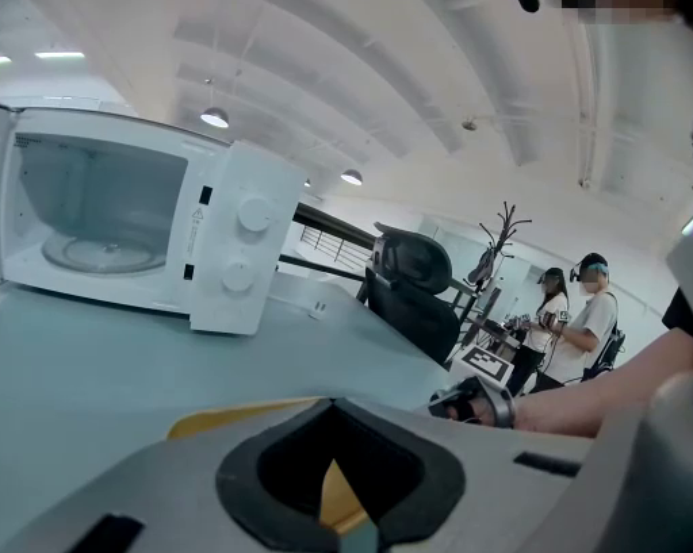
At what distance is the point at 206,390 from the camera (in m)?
0.169

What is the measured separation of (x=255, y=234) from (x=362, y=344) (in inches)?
13.02

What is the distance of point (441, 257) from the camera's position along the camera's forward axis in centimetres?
50.1

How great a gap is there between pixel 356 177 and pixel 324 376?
474.8cm

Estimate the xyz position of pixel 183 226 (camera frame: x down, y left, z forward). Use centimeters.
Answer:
(-6.7, 19.7, 20.6)

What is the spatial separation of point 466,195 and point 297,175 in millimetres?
4575

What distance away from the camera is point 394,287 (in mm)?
609

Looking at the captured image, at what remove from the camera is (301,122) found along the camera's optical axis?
157.11 inches

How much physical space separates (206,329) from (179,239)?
0.123m

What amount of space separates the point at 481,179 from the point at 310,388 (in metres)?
4.694

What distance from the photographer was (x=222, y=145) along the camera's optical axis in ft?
0.649

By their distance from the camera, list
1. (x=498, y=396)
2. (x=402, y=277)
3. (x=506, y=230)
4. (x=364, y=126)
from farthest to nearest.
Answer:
(x=364, y=126)
(x=506, y=230)
(x=402, y=277)
(x=498, y=396)

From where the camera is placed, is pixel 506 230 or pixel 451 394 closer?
pixel 451 394

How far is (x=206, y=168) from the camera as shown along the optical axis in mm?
198

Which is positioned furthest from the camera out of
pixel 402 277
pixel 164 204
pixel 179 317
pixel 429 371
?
pixel 402 277

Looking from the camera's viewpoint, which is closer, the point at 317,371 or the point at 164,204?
the point at 164,204

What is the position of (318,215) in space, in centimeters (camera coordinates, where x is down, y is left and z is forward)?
(-25.3, 11.2, 83.0)

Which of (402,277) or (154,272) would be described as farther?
(402,277)

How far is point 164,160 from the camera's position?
17.0cm

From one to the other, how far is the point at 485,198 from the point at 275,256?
14.806ft

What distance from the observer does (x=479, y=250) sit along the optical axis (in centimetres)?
432.7

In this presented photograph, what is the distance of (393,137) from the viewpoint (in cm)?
399.6

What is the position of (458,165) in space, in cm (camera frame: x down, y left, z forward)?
(-232.7, -231.8, 381.8)
